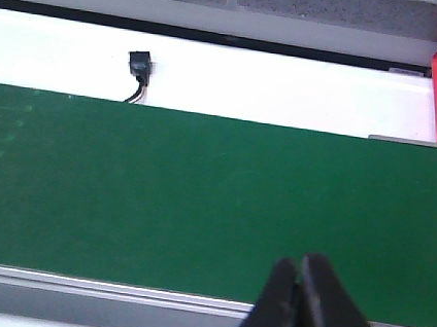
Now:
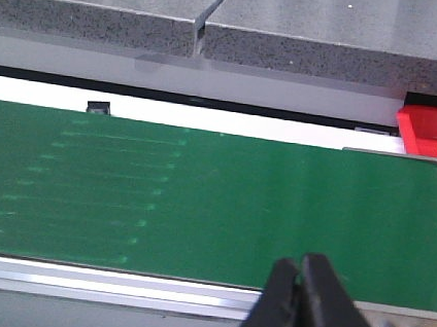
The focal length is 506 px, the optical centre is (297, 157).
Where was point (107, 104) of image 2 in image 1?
[147, 54]
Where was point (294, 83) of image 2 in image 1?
[328, 26]
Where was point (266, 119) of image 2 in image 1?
[300, 61]
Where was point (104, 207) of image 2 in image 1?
[156, 220]
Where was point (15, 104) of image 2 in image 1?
[67, 93]
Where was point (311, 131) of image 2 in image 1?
[345, 75]
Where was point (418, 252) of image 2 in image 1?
[426, 263]
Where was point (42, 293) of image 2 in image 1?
[115, 301]
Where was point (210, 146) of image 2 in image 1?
[245, 139]
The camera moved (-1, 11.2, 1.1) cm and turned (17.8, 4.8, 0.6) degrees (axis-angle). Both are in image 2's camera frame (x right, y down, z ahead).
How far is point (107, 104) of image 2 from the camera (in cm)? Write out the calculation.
Same point in image 1: (147, 54)
Lens distortion: small
Without the rotation = (147, 54) rotated by (-17.8, -4.8, -0.6) degrees = (102, 214)
Disparity in y = 214 - 104 = 110 px
Pixels from centre = 214 - 157 = 57 px
Depth = (focal length · move down - pixels from centre · move ahead) / disparity = (506 · 11.2 - 57 · 1.1) / 110 = (5667.2 - 62.7) / 110 = 5604.5 / 110 = 51.0 cm
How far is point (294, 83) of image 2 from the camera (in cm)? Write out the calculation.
Same point in image 1: (328, 26)
Lens distortion: small
Without the rotation = (328, 26) rotated by (-17.8, -4.8, -0.6) degrees = (284, 186)
Disparity in y = 186 - 83 = 103 px
Pixels from centre = 186 - 157 = 29 px
Depth = (focal length · move down - pixels from centre · move ahead) / disparity = (506 · 11.2 - 29 · 1.1) / 103 = (5667.2 - 31.9) / 103 = 5635.3 / 103 = 54.7 cm
